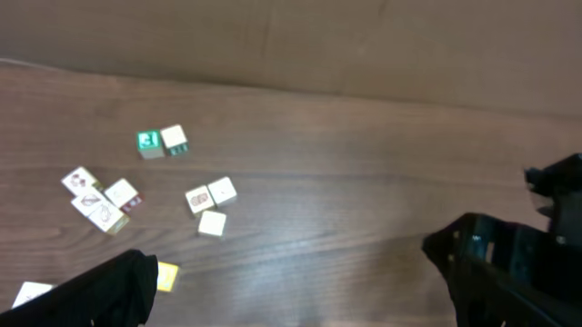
- Would the hand remain short of the yellow cube at x=166, y=269 following a 100 millimetres forward move along its axis?
- yes
- What's the left-right and up-down distance between where the gripper is pointing and the yellow cube at x=166, y=269 (millimeters)? Answer in a sentence.
- That's 154 millimetres left and 202 millimetres down.
- How much do the fingers need to go left or right to get in line with the green-edged cube at x=150, y=148 (millimeters)? Tell me briefly.
- About 202 millimetres left, I think.
- What's the approach distance from the fingertips to the green-edged cube at x=150, y=148 (millimeters)? Tell me briefly.
- 315 millimetres along the approach axis.
